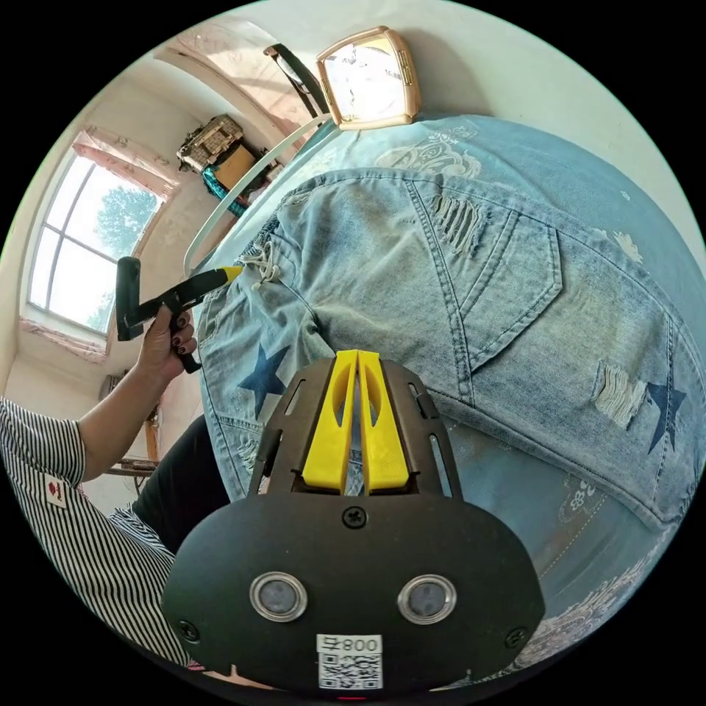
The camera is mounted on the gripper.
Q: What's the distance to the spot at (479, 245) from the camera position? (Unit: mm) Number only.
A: 195
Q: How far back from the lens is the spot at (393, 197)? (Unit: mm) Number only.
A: 262
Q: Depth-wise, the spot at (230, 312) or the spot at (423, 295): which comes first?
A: spot at (423, 295)
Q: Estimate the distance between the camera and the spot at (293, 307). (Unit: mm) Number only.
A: 298
